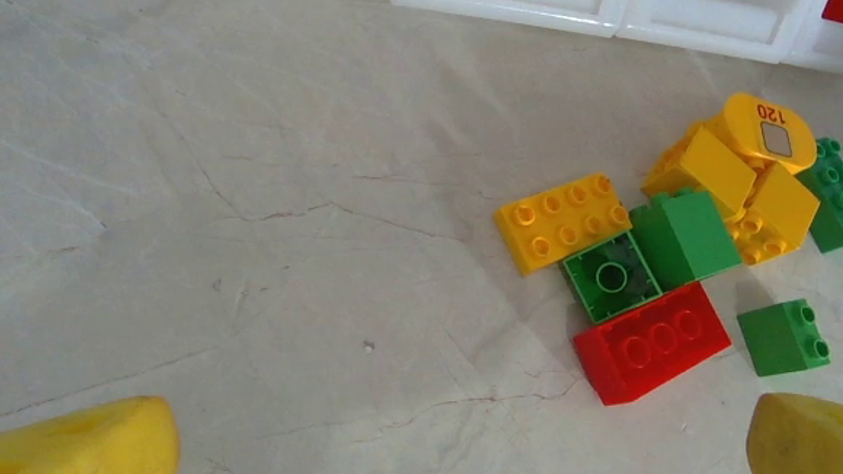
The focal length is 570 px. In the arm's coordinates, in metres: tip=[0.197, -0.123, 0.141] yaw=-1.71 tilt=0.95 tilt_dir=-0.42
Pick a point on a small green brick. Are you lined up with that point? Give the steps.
Small green brick: at (782, 339)
Spot straight below the gripper: (328, 457)
Gap right in the image ~ 0.204 m
Gap up in the image ~ 0.051 m
Image right, in the arm's axes = (cos(yaw), sin(yaw)) = (cos(-1.71), sin(-1.71)) = (-0.139, -0.990)
Image up, in the arm's axes = (-sin(yaw), cos(yaw)) = (0.990, -0.139)
Move = gap right * image right + gap up * image up = 0.204 * (-0.139, -0.990) + 0.051 * (0.990, -0.139) = (0.022, -0.209) m
Goal = tip + move = (0.197, -0.123) + (0.022, -0.209) = (0.219, -0.332) m
Length of the move = sqrt(0.022**2 + (-0.209)**2) = 0.210 m
Lined up (within 0.02 m)? 0.210 >= 0.02, so no
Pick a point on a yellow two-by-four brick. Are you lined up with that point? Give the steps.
Yellow two-by-four brick: at (544, 227)
Spot straight below the gripper: (328, 457)
Gap right in the image ~ 0.086 m
Gap up in the image ~ 0.095 m
Image right, in the arm's axes = (cos(yaw), sin(yaw)) = (cos(-1.71), sin(-1.71)) = (-0.139, -0.990)
Image up, in the arm's axes = (-sin(yaw), cos(yaw)) = (0.990, -0.139)
Move = gap right * image right + gap up * image up = 0.086 * (-0.139, -0.990) + 0.095 * (0.990, -0.139) = (0.082, -0.098) m
Goal = tip + move = (0.197, -0.123) + (0.082, -0.098) = (0.279, -0.221) m
Length of the move = sqrt(0.082**2 + (-0.098)**2) = 0.128 m
Lined up (within 0.02 m)? 0.128 >= 0.02, so no
